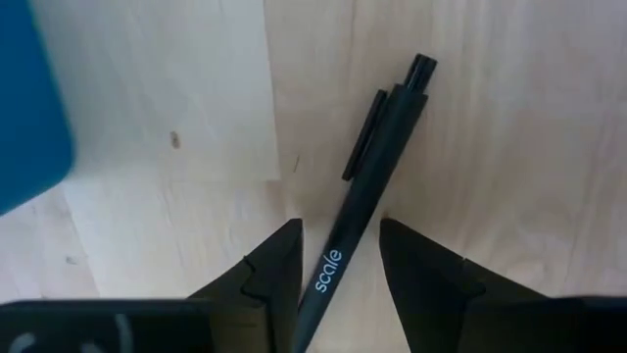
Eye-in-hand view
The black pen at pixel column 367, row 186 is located 20 mm from the end effector's fingertips.
